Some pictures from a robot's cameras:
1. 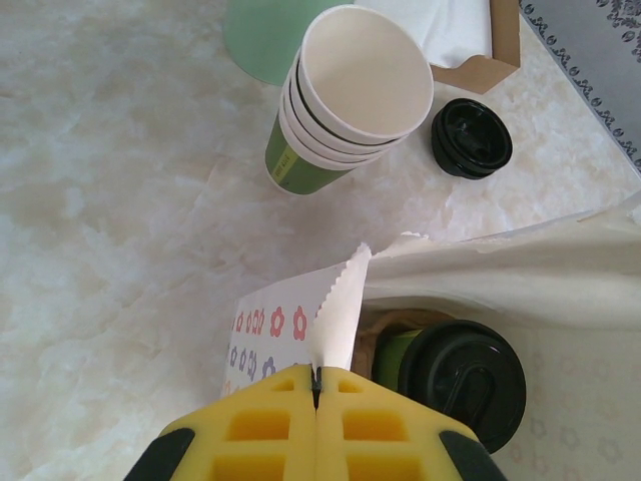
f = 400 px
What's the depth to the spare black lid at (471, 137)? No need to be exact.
Roughly 435 mm.
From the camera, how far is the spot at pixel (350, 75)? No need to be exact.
Roughly 283 mm from the viewpoint.
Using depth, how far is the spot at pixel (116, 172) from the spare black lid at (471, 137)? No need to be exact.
Around 360 mm, point to point.
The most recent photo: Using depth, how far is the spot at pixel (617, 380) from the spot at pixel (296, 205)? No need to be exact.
Estimated: 270 mm.
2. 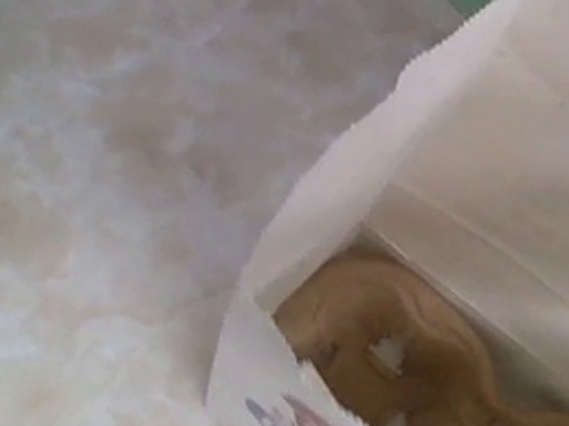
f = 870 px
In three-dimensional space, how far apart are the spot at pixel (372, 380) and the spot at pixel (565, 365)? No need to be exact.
99 mm
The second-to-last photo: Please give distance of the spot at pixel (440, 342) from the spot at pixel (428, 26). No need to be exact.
roughly 369 mm
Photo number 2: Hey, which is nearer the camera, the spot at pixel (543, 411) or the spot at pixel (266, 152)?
The spot at pixel (543, 411), I think.
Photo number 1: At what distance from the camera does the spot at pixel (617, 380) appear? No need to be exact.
The spot at pixel (617, 380) sits about 236 mm away.
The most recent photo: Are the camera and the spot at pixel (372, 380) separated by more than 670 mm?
no
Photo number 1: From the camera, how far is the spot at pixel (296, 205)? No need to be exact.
It's roughly 373 mm from the lens.
